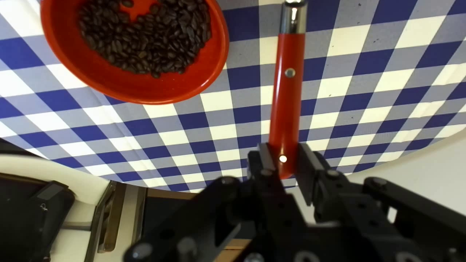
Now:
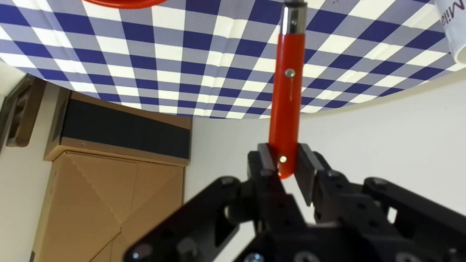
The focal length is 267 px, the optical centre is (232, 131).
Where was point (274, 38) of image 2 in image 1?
[322, 92]
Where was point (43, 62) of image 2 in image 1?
[119, 166]
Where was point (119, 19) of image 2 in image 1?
[175, 113]
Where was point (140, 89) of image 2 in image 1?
[204, 173]
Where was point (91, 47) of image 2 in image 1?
[156, 144]
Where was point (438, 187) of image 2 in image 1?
out of view
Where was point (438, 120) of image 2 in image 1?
out of view
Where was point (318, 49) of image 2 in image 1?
[374, 91]
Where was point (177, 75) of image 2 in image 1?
[236, 152]
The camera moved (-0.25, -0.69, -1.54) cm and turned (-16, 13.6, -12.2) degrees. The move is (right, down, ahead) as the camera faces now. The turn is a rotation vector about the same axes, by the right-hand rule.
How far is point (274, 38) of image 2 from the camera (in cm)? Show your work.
In image 1: (322, 92)
Lens distortion: small
With the camera's turn undone = (322, 92) rotated by (16, -13.6, 12.2) degrees = (274, 30)
Shift in y = 30 - 38 = -8 px, too small to triangulate
Depth by eye ≈ 41.8 cm
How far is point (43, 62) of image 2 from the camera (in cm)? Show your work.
In image 1: (119, 166)
Lens distortion: small
With the camera's turn undone = (119, 166) rotated by (16, -13.6, 12.2) degrees = (34, 54)
Shift in x = 34 - 43 = -9 px, too small to triangulate
Depth by eye ≈ 47.4 cm
